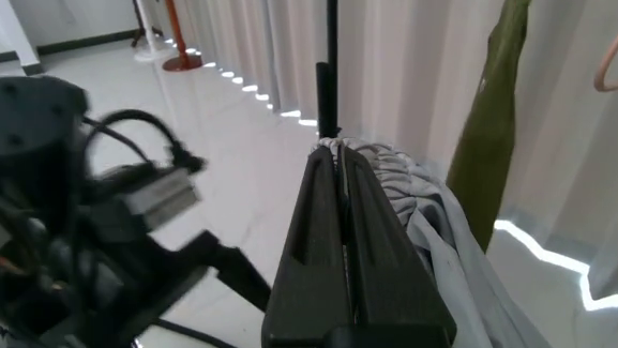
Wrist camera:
the spot at (602, 139) observed depth = 0.95 m
depth of the spot at (560, 244) = 1.18 m
the spot at (265, 31) or the spot at (195, 88) nearer camera = the spot at (265, 31)
